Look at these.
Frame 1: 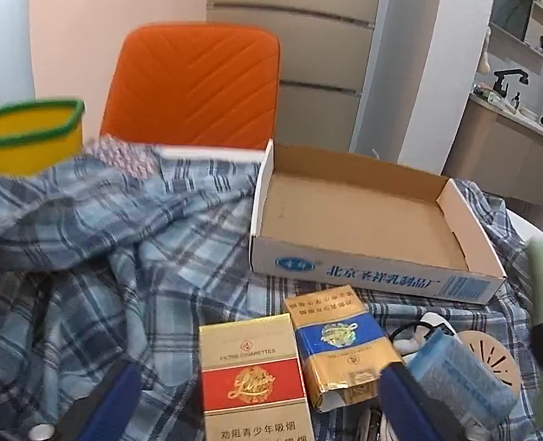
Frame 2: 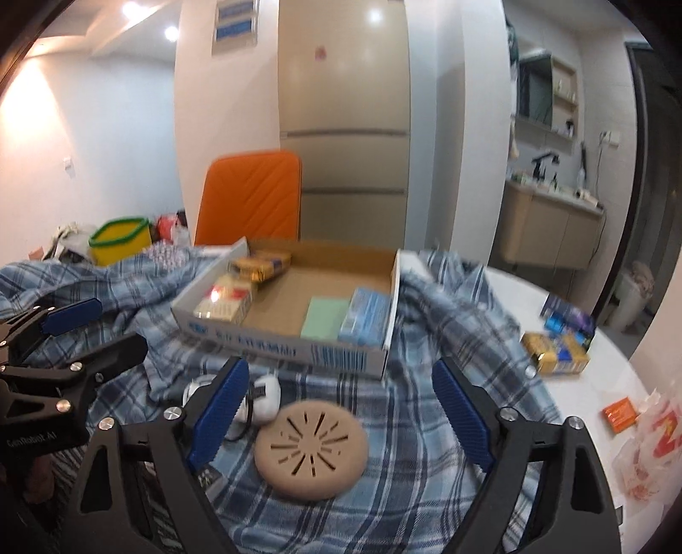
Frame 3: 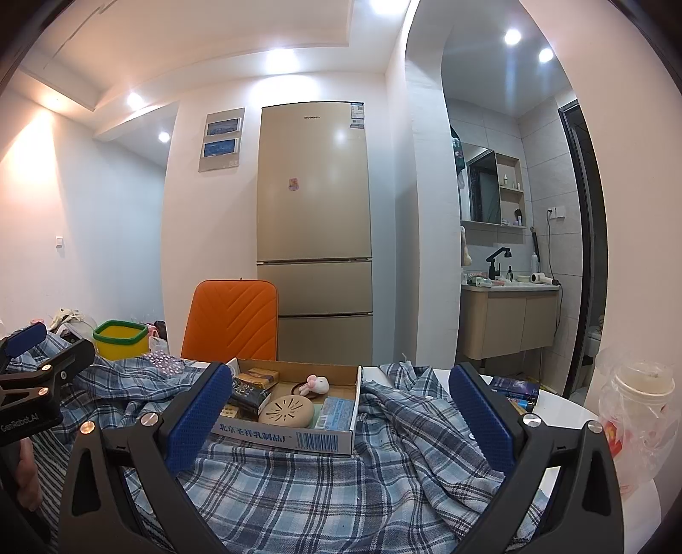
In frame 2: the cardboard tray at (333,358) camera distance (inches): 8.7
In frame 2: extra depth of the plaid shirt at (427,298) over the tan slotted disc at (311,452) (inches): 5.0
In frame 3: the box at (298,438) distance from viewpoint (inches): 10.5
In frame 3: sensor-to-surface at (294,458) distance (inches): 9.5
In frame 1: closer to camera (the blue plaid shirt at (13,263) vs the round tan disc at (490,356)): blue plaid shirt
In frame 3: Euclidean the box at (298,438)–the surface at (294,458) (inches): 1.1
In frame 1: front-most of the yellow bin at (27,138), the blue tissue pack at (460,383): blue tissue pack
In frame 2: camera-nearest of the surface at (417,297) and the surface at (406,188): surface at (417,297)
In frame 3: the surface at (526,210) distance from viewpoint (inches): 64.5
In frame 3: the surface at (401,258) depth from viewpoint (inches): 61.5
